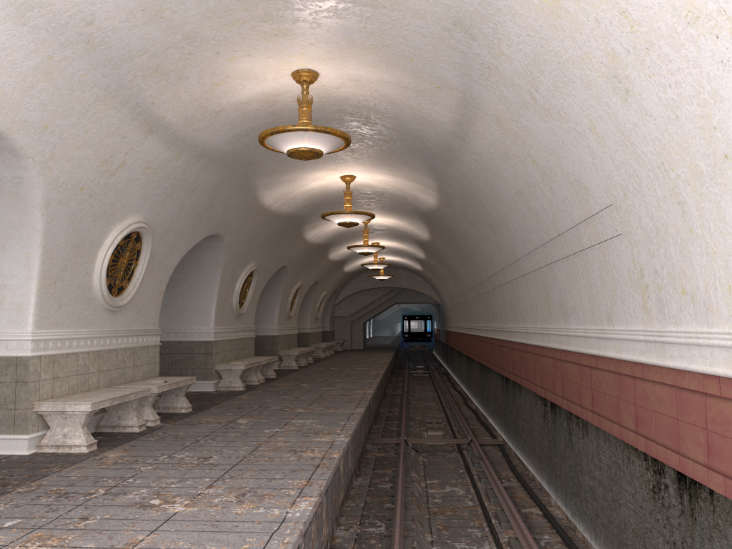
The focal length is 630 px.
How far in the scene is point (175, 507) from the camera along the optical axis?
446 cm

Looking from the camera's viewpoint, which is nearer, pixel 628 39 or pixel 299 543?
pixel 628 39

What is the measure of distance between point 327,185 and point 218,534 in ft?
29.6

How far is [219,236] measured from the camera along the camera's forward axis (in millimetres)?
11279

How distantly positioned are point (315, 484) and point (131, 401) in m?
3.54

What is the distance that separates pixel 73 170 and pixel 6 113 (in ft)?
4.13

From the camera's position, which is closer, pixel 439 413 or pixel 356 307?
pixel 439 413

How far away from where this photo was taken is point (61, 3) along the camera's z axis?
4.60 m

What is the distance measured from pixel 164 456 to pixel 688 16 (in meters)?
5.60

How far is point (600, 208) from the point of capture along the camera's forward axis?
5.19 metres

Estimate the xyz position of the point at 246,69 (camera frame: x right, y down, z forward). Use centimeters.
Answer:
(-125, -214, 664)

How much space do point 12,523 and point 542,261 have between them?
6007 millimetres

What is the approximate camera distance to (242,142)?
28.2 ft

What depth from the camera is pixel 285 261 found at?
656 inches

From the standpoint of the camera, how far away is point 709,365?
12.2 ft

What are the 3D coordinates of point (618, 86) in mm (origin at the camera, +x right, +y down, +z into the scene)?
(1562, -1164, 3918)

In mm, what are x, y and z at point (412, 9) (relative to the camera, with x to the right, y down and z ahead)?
(375, -2123, 5082)

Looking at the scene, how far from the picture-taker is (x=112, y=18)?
5.02 metres

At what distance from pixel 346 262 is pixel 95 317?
16.9 m

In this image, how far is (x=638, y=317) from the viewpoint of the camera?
15.9 feet

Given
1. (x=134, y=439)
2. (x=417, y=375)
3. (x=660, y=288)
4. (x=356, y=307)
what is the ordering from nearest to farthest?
(x=660, y=288)
(x=134, y=439)
(x=417, y=375)
(x=356, y=307)

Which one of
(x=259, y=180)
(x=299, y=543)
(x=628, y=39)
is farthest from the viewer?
(x=259, y=180)

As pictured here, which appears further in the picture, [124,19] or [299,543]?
[124,19]
